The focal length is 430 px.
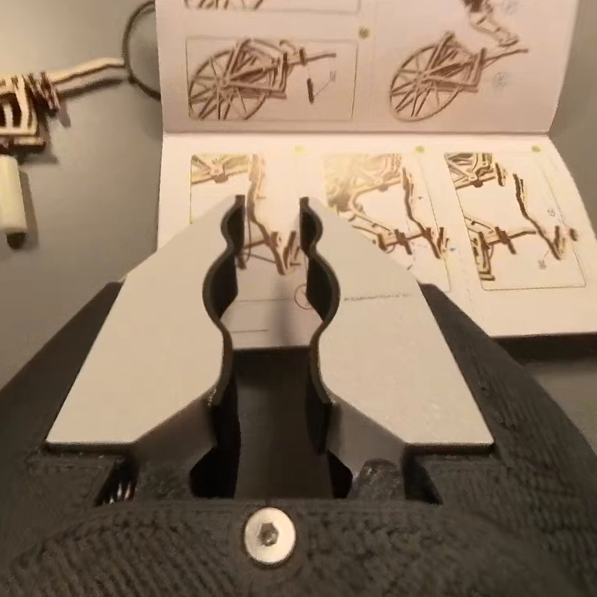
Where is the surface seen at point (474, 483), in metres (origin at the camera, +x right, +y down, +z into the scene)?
(0.024, 0.024, 0.065)

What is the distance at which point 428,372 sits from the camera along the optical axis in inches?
3.10

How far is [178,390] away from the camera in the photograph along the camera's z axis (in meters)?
0.074

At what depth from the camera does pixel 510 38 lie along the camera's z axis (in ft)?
0.534

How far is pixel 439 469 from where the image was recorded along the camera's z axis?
66 mm

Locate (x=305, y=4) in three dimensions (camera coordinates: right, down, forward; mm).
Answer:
(3, -111, 146)

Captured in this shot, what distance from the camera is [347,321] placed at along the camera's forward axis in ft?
0.288

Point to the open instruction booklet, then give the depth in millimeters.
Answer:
(371, 4), 150 millimeters

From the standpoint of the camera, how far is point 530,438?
7.0 centimetres

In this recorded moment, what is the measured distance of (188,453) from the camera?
0.074m

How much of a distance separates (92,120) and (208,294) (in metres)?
0.112

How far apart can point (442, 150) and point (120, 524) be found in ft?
0.554

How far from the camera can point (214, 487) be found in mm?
139
